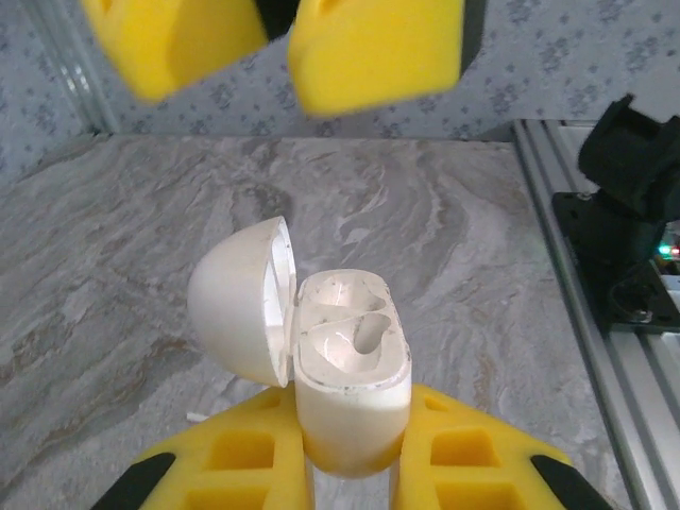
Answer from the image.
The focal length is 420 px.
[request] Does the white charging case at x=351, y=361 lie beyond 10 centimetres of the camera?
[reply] no
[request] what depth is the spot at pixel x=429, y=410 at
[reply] 7.5 centimetres
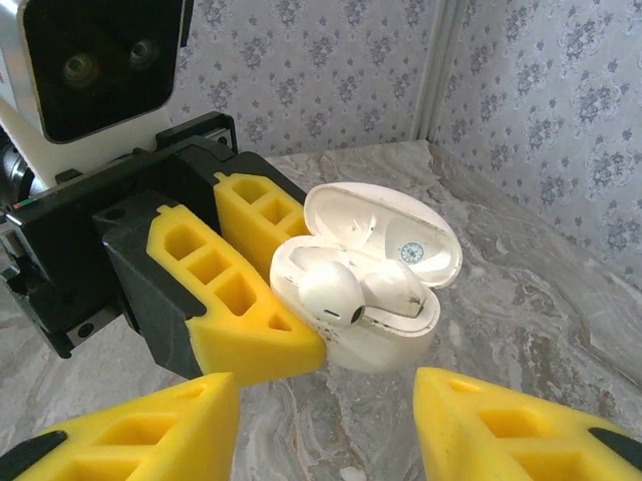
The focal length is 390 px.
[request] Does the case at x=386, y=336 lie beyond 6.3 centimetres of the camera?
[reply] yes
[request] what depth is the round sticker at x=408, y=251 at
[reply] 11.0 centimetres
